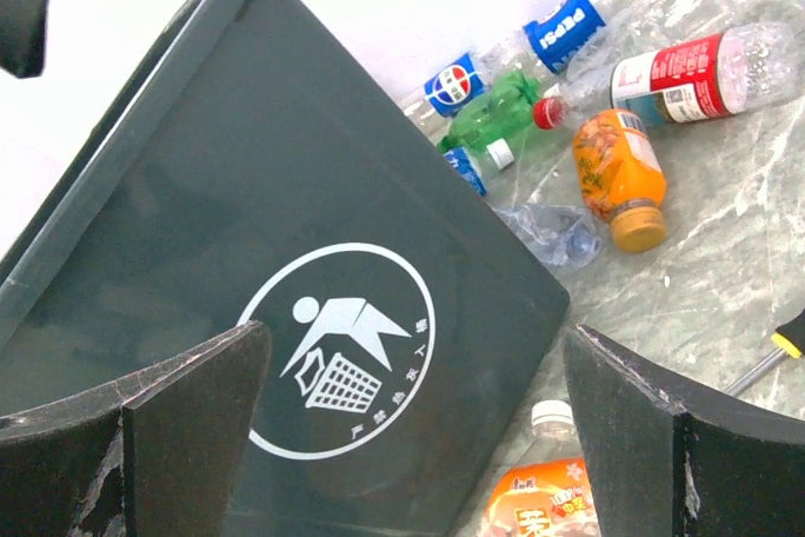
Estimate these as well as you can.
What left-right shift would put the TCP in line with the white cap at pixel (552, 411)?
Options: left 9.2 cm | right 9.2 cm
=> right 9.2 cm
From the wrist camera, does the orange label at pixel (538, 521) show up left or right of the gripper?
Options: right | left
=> right
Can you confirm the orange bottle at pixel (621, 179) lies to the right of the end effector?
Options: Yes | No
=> Yes
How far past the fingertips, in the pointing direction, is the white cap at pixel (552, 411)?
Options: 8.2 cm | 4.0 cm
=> 8.2 cm
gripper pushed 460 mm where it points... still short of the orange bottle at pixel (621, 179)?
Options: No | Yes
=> No
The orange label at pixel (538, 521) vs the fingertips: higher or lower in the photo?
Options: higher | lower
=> lower
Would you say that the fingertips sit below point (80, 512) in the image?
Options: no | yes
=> no
